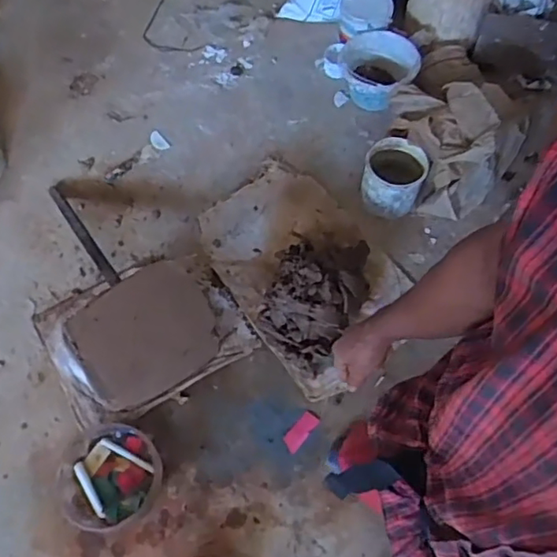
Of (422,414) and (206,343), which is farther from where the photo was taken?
(206,343)

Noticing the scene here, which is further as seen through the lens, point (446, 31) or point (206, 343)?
point (446, 31)

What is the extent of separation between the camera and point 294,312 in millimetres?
1454

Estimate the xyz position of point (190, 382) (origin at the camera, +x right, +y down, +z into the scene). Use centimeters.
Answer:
(-23.1, 27.2, 148.5)

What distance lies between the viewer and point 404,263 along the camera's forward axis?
1.635 meters

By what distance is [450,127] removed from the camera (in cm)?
158.0

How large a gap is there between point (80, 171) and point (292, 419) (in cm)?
102.6

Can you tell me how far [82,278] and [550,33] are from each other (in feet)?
5.247

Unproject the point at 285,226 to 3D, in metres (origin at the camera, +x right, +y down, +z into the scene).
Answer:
(0.021, -0.157, 1.701)

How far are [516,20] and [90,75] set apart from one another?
55.39 inches

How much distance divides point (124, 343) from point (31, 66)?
1.207 m

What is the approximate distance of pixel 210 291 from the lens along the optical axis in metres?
1.591

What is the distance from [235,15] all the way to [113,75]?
1.646 ft

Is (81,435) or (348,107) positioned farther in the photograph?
(348,107)

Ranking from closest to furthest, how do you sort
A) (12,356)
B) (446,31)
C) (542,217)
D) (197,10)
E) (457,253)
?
(542,217)
(457,253)
(12,356)
(446,31)
(197,10)

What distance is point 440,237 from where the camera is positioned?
1661 mm

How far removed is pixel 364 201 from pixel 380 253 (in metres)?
0.173

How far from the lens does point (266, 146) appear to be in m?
1.765

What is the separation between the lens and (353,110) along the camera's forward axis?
184.2 cm

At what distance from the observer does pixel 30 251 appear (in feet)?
5.492

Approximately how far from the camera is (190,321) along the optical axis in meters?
1.407

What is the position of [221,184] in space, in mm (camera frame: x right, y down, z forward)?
(-175, -290, 1744)

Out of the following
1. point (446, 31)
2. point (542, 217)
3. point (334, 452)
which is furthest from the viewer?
point (446, 31)
